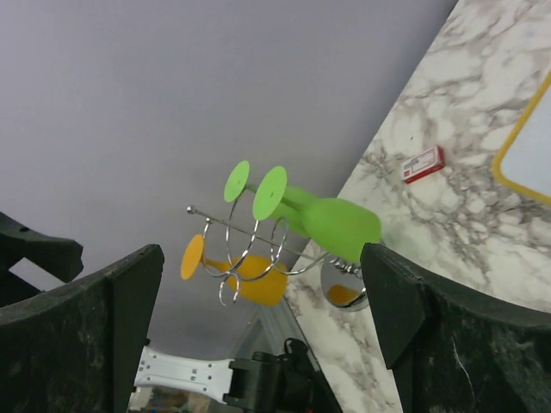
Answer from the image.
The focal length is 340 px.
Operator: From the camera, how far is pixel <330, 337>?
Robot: Approximately 23.2 in.
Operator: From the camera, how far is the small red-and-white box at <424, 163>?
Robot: Approximately 21.2 in.
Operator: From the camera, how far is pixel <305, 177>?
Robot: Approximately 29.0 in.
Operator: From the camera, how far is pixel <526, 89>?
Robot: Approximately 17.9 in.
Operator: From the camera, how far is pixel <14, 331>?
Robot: Approximately 2.5 in.
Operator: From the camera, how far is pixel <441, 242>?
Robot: Approximately 18.8 in.
